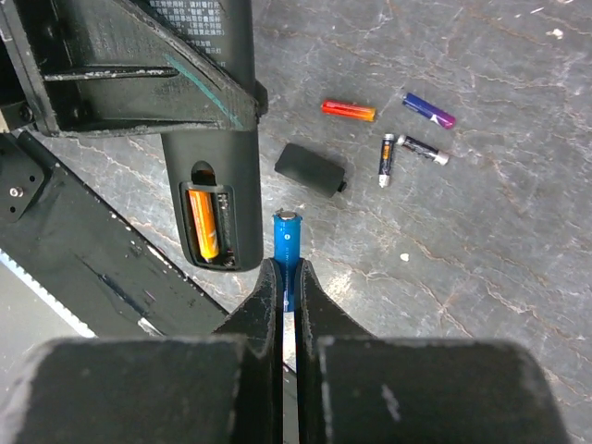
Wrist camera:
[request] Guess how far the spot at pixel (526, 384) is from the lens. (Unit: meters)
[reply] 0.032 meters.
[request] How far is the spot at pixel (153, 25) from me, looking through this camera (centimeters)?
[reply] 13.0 centimeters.
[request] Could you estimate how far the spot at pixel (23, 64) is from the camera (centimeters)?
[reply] 12.9 centimeters.
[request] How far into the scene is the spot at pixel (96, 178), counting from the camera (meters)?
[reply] 0.347 meters.
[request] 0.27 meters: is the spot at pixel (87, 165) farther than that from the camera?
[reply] Yes.
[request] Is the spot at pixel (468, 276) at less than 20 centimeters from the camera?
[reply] No.
